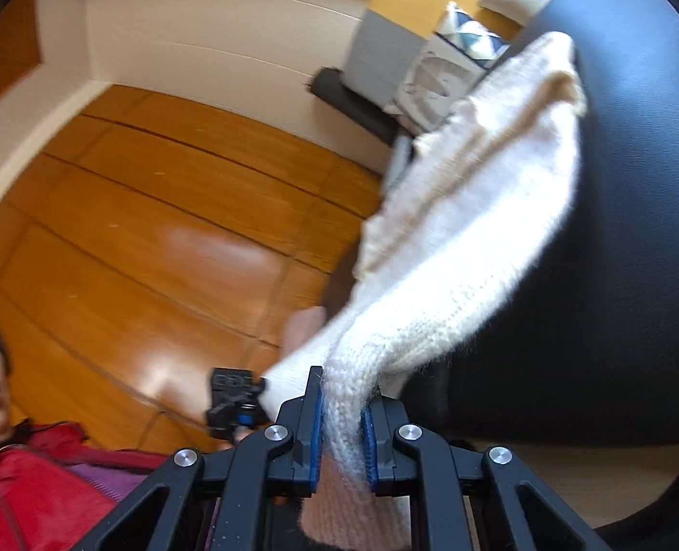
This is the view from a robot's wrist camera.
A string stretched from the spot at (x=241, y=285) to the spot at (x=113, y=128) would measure 1.4 m.
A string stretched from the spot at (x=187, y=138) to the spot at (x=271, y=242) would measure 0.8 m.
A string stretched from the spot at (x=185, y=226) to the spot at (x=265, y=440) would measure 1.3 m.
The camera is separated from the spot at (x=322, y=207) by 1.4 m.
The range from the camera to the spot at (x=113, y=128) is 1.2 m.
